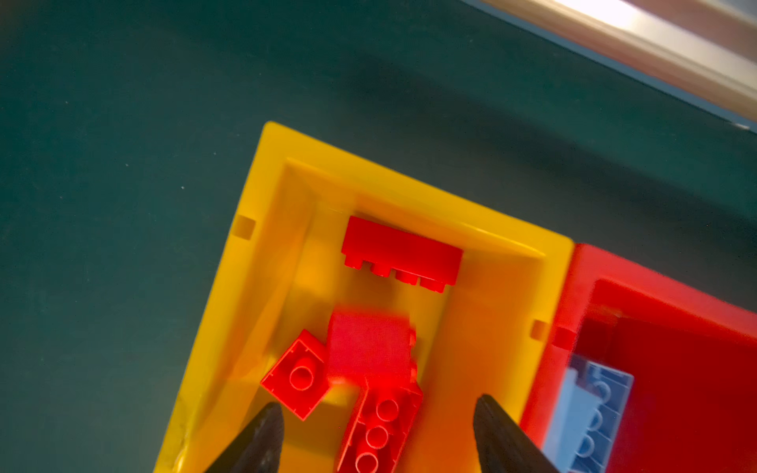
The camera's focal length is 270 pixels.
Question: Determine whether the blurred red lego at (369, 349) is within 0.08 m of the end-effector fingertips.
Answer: yes

